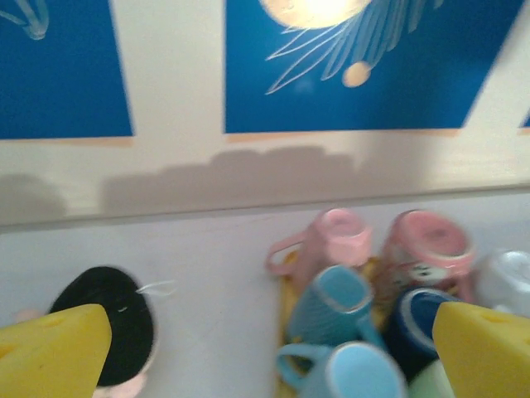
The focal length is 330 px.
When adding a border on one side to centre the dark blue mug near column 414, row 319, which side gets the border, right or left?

Right.

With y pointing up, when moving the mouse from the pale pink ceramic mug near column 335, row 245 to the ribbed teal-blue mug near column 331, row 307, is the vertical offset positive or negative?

Negative.

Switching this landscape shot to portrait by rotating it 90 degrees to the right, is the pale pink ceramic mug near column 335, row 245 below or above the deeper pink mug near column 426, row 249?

Above.

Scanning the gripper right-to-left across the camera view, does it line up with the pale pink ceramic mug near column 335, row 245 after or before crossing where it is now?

Before.

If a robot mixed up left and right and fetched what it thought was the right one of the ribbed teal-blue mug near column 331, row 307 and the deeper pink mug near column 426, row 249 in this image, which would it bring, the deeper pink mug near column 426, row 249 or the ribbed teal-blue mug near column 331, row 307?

The ribbed teal-blue mug.

